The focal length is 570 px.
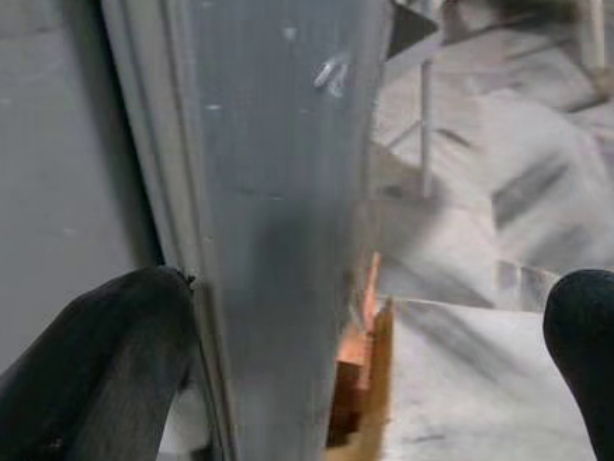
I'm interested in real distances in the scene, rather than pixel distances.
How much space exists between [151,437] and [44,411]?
0.084ft

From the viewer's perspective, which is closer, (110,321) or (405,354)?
(110,321)

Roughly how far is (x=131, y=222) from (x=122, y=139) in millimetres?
15

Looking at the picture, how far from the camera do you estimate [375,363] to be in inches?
35.30

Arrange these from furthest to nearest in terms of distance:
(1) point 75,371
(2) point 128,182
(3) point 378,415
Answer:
(3) point 378,415, (2) point 128,182, (1) point 75,371

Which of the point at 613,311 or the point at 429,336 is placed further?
the point at 429,336

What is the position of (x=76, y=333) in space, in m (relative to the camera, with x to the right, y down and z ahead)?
(-0.029, 0.013, 0.073)

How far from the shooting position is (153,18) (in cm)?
7.6

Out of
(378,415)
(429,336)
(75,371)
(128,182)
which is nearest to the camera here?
(75,371)

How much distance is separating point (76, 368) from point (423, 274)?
1.05 meters

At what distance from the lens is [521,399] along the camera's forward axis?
2.972 feet

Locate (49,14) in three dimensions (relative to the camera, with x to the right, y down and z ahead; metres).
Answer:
(-0.033, -0.028, 0.078)

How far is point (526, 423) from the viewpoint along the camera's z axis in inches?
34.51

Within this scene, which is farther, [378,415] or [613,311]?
[378,415]

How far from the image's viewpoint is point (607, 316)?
84 millimetres

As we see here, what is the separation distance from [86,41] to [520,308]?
1.06 meters

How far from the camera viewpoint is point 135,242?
0.323ft

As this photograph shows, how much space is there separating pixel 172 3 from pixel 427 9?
1.01 meters

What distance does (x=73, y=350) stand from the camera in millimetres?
70

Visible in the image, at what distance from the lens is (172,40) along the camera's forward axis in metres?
0.08

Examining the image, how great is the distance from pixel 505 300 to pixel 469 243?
149 mm

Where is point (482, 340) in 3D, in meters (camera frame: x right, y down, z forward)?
(0.308, 0.194, 0.982)

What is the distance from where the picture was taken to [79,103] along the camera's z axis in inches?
3.32
